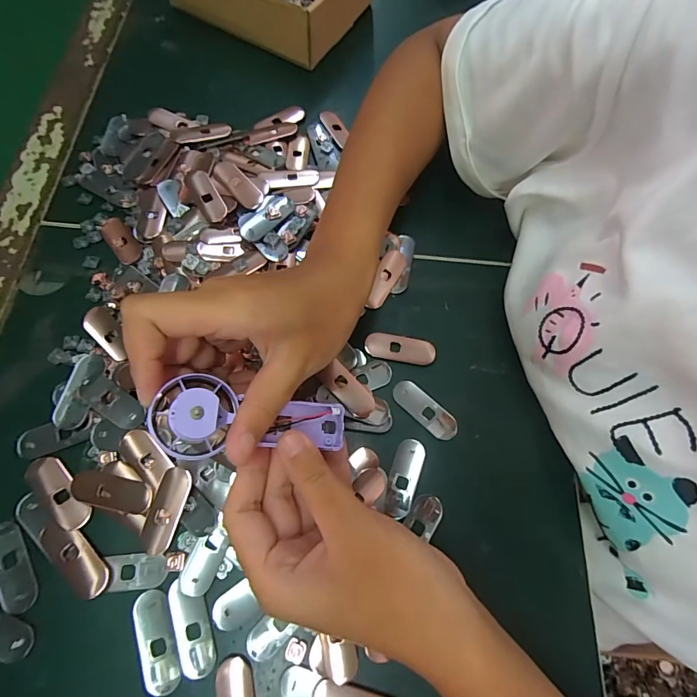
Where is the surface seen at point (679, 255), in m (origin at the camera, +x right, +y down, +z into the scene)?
(0.145, -0.041, 0.180)

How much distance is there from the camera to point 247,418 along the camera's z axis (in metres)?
0.184

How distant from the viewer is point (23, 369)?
0.898 ft

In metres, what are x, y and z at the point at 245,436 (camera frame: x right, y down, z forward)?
(-0.045, 0.039, 0.180)

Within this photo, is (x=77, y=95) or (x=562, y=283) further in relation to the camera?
(x=77, y=95)

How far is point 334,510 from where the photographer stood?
0.179 m

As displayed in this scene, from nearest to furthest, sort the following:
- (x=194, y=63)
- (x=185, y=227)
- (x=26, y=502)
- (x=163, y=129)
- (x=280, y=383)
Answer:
(x=280, y=383) → (x=26, y=502) → (x=185, y=227) → (x=163, y=129) → (x=194, y=63)

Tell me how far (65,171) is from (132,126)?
0.215 feet

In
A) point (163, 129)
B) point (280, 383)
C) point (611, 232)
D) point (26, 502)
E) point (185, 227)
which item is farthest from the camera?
point (163, 129)

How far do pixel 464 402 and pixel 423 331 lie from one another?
2.31 inches

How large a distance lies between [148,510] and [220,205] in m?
0.216

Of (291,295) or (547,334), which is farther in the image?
(547,334)

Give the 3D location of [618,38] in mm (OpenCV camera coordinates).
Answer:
(124, -142, 187)

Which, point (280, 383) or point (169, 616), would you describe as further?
point (169, 616)

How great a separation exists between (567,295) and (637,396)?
6.6 centimetres

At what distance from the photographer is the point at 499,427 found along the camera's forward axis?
279mm

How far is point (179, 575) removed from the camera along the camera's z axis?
9.28 inches

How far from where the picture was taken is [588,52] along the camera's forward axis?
0.203 metres

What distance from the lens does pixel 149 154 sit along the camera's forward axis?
33.5 centimetres

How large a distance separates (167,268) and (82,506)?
0.166 meters

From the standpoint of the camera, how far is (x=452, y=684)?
6.59 inches

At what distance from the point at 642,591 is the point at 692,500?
3.87 inches

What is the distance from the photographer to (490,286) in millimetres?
317
